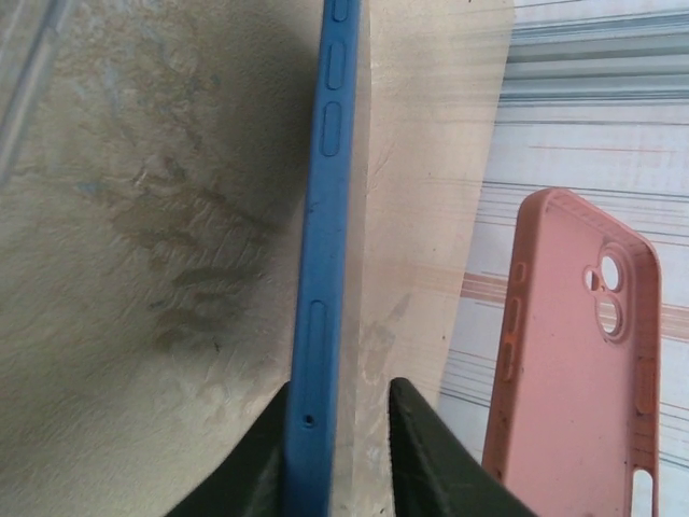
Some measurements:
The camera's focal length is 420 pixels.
### At what distance from the camera does the point at <212, 51> appear?
(A) 10 cm (B) 7 cm
A

### Any idea how far the point at <566, 129> is from the point at <627, 98>?
(A) 27 cm (B) 13 cm (C) 6 cm (D) 57 cm
C

### So is the point at <543, 309> further from the camera than 20 cm, would you say?
(A) Yes (B) No
B

### Give me the depth of the point at <566, 129>.
(A) 17 cm (B) 28 cm (C) 45 cm
C

### what depth is the point at <548, 32> at
(A) 11 cm (B) 84 cm (C) 43 cm (D) 22 cm
C

### how far between the point at <548, 32> and the point at <543, 309>
(A) 85 cm (B) 41 cm
B

### Tell me which of the point at <627, 98> and the point at <84, 66> sits nearer to the lens.
(A) the point at <84, 66> (B) the point at <627, 98>
A

### What's the distance from my viewpoint to the point at <530, 81>?
(A) 69 cm (B) 46 cm
B

